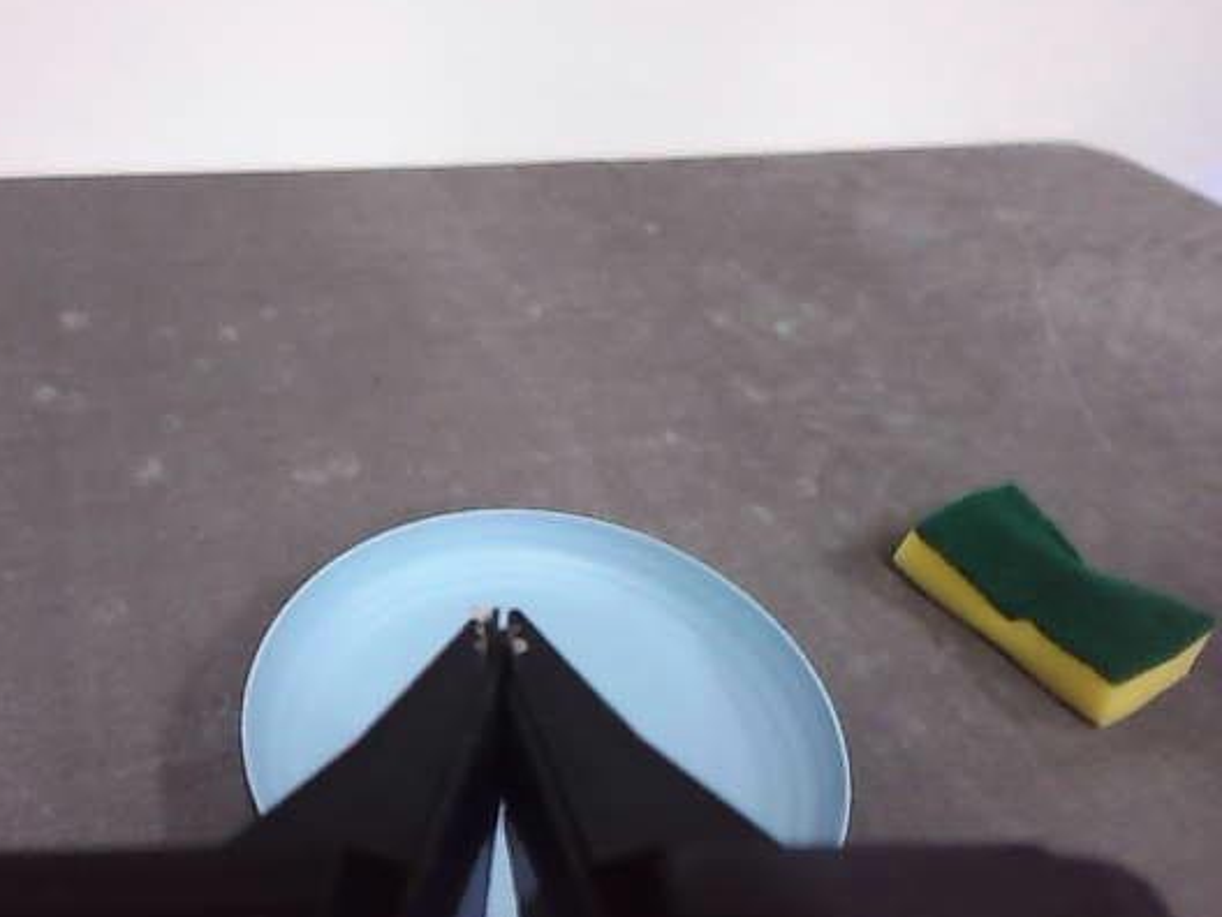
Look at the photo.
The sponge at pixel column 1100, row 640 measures 5 centimeters across.
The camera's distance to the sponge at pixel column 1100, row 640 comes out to 41 centimeters.
